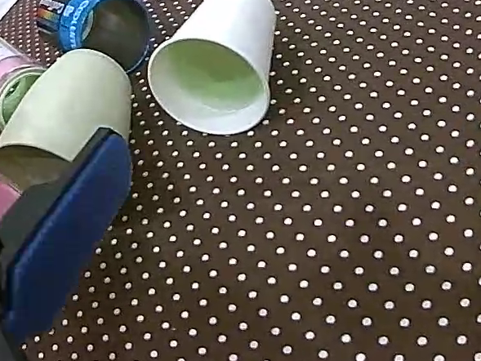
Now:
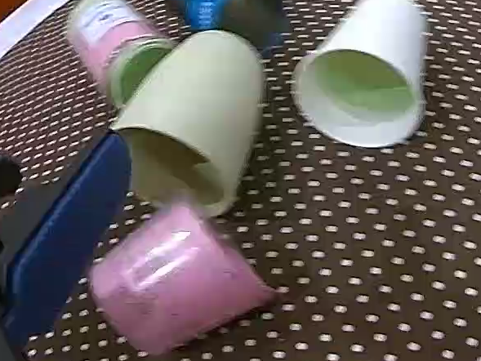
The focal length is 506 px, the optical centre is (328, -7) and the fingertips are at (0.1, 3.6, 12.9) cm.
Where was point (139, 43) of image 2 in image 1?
[15, 74]
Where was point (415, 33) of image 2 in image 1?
[260, 18]
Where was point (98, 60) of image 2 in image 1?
out of view
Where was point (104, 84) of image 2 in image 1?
out of view
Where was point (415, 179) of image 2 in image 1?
[278, 155]
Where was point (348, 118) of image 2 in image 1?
[208, 109]
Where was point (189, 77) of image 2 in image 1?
[57, 95]
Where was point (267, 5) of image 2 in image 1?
[134, 21]
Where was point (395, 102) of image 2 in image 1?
[249, 88]
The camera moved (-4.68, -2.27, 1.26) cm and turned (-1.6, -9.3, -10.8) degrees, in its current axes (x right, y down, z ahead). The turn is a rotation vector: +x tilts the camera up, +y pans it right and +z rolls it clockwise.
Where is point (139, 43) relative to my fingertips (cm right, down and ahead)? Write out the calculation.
Match in image 1: (15, 74)
Lens distortion: large, but it has little effect on this depth
Without the rotation = (15, 74) rotated by (1.6, 9.3, 10.8) degrees = (112, 6)
Shift in y = 6 − 43 = -37 px
Pixels from centre = 6 − (-7) = 13 px
Depth = (focal length × move down − pixels from centre × move ahead) / shift = (506 × (-2.27) − 13 × 1.26) / (-37) = (-1148.62 − 16.38) / (-37) = -1165 / (-37) = 31.5 cm
Right of the camera ≈ -12.5 cm
Down from the camera ≈ 3.3 cm
From the fingertips = (right, down, depth) − fingertips = (-12.5, 3.3, 31.5) − (0.1, 3.6, 12.9) = (-12.6, -0.3, 18.6) cm
Would the fingertips close on that exact spot? no
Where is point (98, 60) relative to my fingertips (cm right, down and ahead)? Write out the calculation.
Match in image 1: out of view, so can't triangulate
Estimated depth ≈ 33.3 cm
Right of the camera ≈ -16.5 cm
Down from the camera ≈ 4.8 cm
From the fingertips = (right, down, depth) − fingertips = (-16.5, 4.8, 33.3) − (0.1, 3.6, 12.9) = (-16.6, 1.2, 20.4) cm
Would the fingertips close on that exact spot? no
